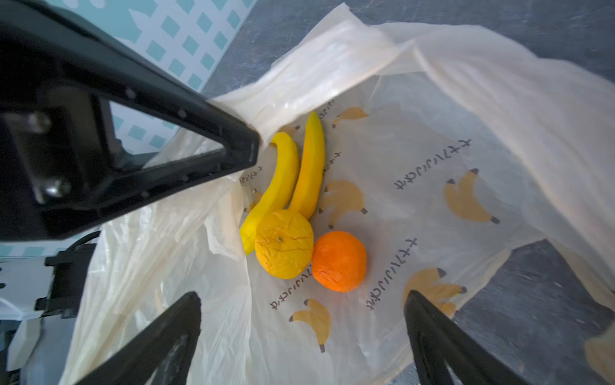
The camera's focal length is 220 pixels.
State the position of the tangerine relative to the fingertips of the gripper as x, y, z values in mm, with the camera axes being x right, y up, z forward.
(38, -22, 128)
